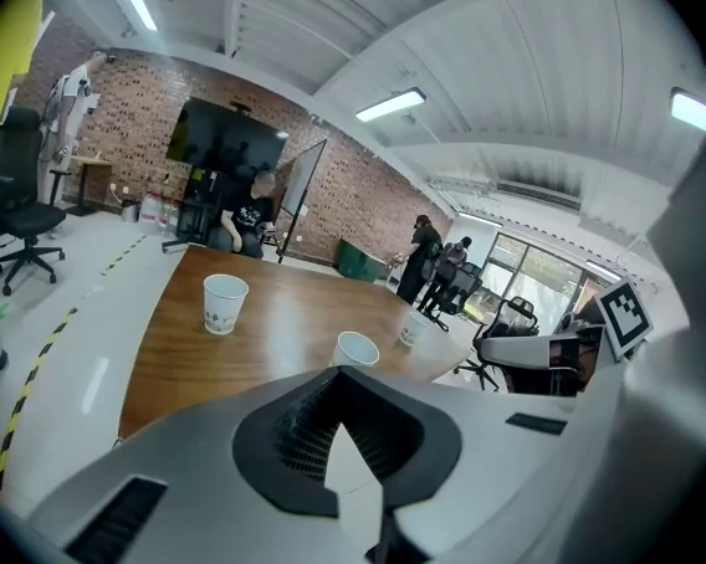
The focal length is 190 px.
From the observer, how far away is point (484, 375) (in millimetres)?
2006

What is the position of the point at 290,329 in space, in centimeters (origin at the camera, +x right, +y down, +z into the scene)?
(-13.9, 10.8, 40.3)

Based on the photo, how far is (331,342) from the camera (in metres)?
0.429

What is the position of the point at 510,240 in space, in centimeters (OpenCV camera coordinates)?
(464.9, -115.0, 462.0)

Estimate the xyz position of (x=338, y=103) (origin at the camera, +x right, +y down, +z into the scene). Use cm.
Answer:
(-19.9, -300.4, 240.2)

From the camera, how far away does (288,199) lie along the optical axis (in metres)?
2.302

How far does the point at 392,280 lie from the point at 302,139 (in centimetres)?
388.2

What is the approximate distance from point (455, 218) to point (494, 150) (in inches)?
149.10

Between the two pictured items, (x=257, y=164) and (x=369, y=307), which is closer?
(x=369, y=307)

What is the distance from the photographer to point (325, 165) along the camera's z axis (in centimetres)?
290.7

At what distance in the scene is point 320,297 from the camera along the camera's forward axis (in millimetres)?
621

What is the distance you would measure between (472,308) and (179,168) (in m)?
7.268

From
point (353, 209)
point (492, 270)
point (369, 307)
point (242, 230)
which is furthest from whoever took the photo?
point (492, 270)

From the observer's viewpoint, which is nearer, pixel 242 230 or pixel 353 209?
pixel 242 230

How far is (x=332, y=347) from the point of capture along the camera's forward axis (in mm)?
415

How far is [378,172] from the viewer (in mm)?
3524

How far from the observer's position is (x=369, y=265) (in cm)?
361.8

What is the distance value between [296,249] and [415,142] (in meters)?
2.946

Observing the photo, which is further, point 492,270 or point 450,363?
point 492,270

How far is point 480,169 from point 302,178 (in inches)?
129.03

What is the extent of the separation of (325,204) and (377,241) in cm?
161.2

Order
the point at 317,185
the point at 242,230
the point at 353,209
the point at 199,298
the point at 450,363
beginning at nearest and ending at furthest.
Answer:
the point at 199,298 < the point at 450,363 < the point at 242,230 < the point at 317,185 < the point at 353,209

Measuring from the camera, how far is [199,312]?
0.304 metres
